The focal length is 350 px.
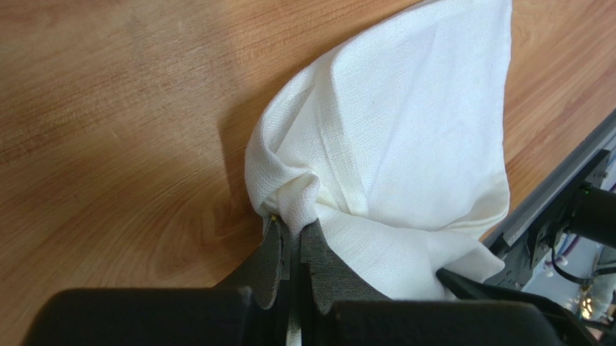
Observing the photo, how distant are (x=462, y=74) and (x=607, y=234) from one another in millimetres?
342

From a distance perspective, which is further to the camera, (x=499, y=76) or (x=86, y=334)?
(x=499, y=76)

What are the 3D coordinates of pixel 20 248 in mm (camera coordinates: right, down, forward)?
(-85, 22, 99)

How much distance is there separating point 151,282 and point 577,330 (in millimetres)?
241

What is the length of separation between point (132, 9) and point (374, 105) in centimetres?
10.9

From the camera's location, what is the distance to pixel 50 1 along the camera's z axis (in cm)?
8.8

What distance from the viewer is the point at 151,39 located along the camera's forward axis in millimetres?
105

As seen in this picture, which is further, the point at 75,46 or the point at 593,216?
the point at 593,216

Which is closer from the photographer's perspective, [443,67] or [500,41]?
[443,67]

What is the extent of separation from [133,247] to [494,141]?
0.782 ft

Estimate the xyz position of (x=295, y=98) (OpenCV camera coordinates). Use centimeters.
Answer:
(-0.5, -3.0, 14.2)

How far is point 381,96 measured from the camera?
171mm

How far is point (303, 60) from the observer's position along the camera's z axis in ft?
0.462

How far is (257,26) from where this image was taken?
12.4 cm

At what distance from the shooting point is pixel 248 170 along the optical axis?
0.449 ft

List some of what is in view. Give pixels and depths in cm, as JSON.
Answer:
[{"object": "cloth", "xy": [418, 129], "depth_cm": 19.7}]

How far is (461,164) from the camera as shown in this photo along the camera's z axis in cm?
23.3

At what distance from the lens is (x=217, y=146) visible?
0.423 feet
